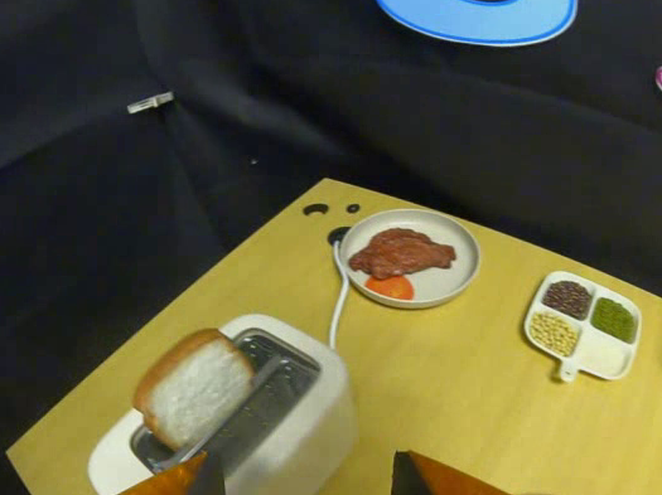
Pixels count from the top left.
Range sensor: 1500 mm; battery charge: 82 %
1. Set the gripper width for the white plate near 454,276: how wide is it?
Maybe 21.2 cm.
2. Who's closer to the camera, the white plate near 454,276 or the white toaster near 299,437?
The white toaster, I think.
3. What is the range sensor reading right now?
The range sensor reads 1500 mm.
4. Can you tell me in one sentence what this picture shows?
A robot gripper's view of a wooden table with bread in a white toaster, a plate holding what looks like meat and a tomato slice, and a small divided dish of beans or grains, against a dark cloth.
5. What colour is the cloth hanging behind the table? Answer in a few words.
Black or very dark
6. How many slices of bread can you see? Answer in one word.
One
